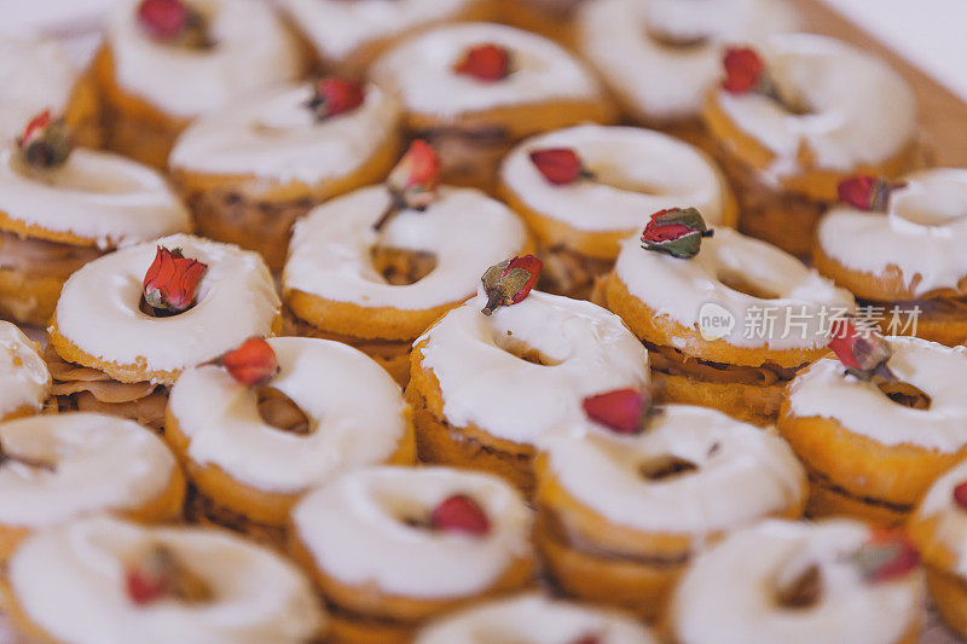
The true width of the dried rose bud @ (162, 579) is 0.5 inches.
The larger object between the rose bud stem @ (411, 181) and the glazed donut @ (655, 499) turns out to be the glazed donut.
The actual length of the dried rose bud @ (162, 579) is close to 0.8 inches.
